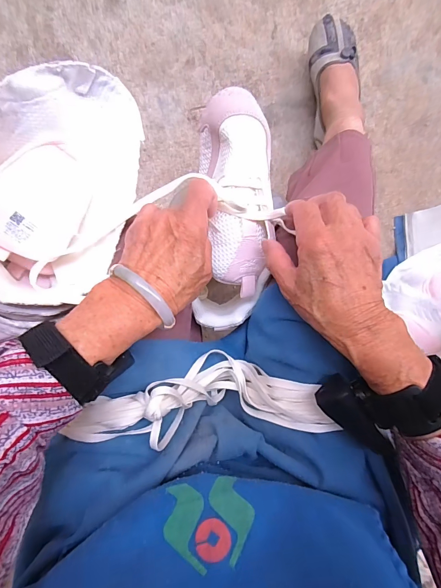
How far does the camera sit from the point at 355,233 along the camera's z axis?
10.27 inches

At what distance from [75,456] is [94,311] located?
16.4cm

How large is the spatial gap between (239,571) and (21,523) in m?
0.16

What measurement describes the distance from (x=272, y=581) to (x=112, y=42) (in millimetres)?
843

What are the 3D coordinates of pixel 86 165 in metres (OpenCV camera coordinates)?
(-0.133, -0.127, 0.322)

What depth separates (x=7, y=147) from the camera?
0.30 m

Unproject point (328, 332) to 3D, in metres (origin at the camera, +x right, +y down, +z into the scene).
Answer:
(0.084, 0.030, 0.255)

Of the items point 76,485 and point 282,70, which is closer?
point 76,485

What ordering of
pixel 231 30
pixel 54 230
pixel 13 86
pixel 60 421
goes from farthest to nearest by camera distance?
pixel 231 30 > pixel 54 230 > pixel 13 86 > pixel 60 421

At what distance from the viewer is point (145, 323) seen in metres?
0.24

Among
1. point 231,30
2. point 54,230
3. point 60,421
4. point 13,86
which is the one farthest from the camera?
point 231,30

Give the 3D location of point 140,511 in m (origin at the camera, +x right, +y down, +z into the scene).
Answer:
(-0.059, 0.162, 0.243)

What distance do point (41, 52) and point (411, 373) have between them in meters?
0.84

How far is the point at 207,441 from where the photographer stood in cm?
32.0

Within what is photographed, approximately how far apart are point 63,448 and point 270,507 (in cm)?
19.9

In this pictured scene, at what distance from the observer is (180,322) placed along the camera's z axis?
347mm

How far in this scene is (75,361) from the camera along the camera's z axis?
0.21 meters

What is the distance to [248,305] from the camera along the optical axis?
1.191 feet

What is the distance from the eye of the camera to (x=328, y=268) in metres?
0.25

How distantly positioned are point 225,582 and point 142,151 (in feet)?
2.20

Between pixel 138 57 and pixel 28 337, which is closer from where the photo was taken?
pixel 28 337

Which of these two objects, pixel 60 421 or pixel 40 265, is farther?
pixel 40 265

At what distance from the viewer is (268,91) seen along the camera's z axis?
0.66 m
